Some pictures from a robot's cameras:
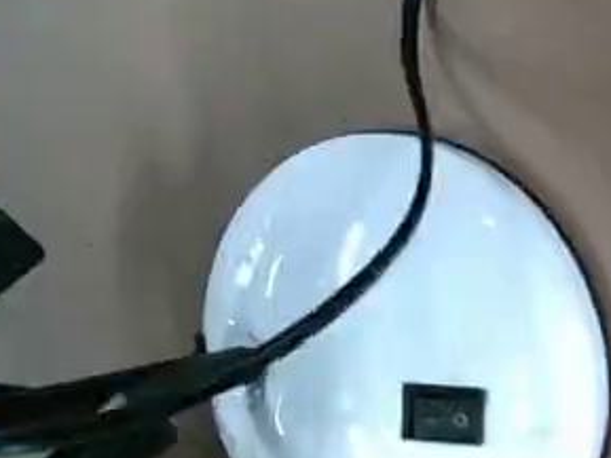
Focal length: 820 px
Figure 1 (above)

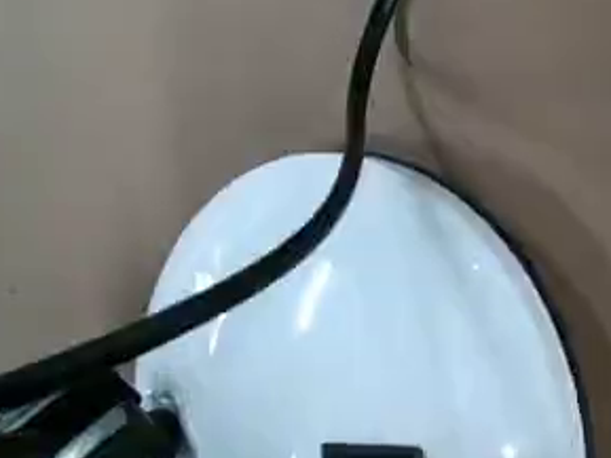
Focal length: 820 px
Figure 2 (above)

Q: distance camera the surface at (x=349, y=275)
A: 7.8 inches.
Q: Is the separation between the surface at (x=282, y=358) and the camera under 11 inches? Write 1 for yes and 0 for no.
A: 1
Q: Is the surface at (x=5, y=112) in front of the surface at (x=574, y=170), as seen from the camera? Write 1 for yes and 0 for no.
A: 0
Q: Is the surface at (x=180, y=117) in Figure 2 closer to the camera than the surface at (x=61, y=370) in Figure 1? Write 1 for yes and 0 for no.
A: 1
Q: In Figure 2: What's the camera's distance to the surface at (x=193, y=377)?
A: 9.0 inches.
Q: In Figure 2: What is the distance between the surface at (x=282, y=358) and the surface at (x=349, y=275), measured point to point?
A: 1.2 inches.
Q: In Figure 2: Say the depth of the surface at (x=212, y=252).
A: 8.8 inches.
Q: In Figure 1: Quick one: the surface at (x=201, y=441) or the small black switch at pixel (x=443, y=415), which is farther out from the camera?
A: The surface at (x=201, y=441).
